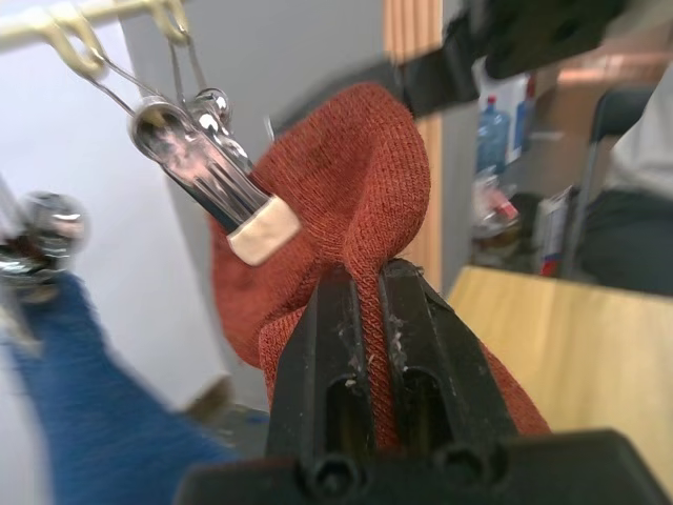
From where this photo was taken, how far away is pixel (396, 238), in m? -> around 0.093 m
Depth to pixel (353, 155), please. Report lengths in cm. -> around 10.6 cm
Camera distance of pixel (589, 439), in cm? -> around 5.0 cm
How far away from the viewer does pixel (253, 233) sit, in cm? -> around 12.2 cm
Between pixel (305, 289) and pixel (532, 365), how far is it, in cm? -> around 28.3 cm
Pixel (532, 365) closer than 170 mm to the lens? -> no
